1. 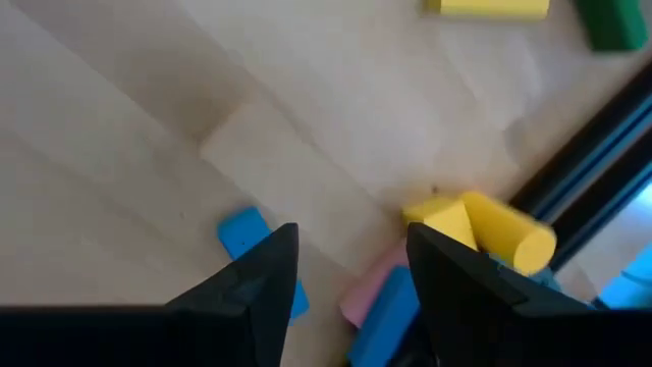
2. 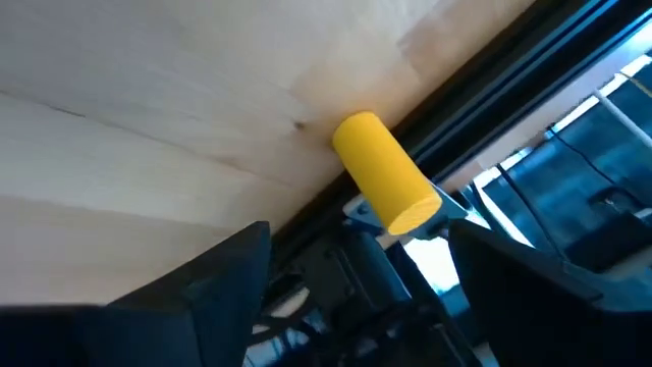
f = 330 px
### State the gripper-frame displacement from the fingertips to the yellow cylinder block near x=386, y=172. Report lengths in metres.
right by 0.020, then up by 0.002, then forward by 0.061

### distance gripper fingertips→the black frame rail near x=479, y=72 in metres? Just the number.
0.142

